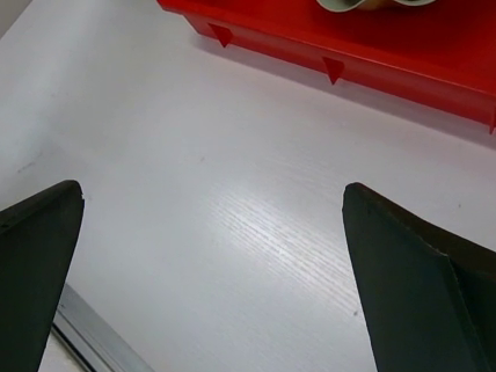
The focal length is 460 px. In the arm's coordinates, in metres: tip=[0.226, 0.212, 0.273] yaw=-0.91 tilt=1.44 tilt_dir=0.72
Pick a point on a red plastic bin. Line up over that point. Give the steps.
Red plastic bin: pixel (494, 55)
Spot straight below the gripper: (359, 320)
Error right in the image ≈ 0.149 m
Error up in the image ≈ 0.208 m
Image right, in the arm's axes = (cos(yaw), sin(yaw)) = (cos(-0.91), sin(-0.91)) = (0.614, -0.790)
Image up, in the arm's axes = (-sin(yaw), cos(yaw)) = (0.790, 0.614)
Move = error right · image right + error up · image up = 0.149 · (0.614, -0.790) + 0.208 · (0.790, 0.614) = (0.256, 0.010) m
Goal = tip + move = (0.226, 0.212) + (0.256, 0.010) = (0.482, 0.222) m
Length of the move = √(0.256² + 0.010²) = 0.256 m
Lined up to begin with (within 0.02 m)? 0.256 ≥ 0.02, so no
